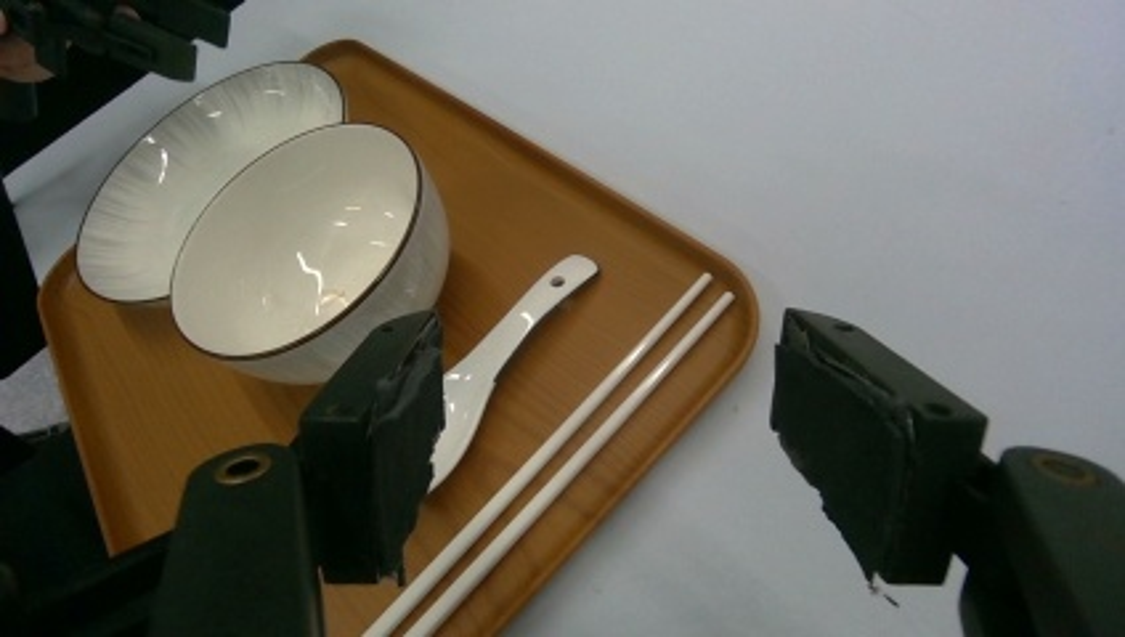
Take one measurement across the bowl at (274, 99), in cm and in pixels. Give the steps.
Physical span ≈ 18.1 cm
Edge pixels: (85, 284), (305, 65)
Apparent span = sqrt((305 - 85)^2 + (284 - 65)^2) = 310 px
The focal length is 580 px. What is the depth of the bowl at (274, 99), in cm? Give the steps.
Depth = focal length * physical span / apparent span = 580 * 18.1 / 310 = 33.9 cm
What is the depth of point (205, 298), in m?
0.236
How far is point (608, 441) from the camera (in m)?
0.215
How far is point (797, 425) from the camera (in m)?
0.091
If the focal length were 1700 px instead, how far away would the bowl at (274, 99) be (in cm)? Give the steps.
Depth = focal length * physical span / apparent span = 1700 * 18.1 / 310 = 99.3 cm
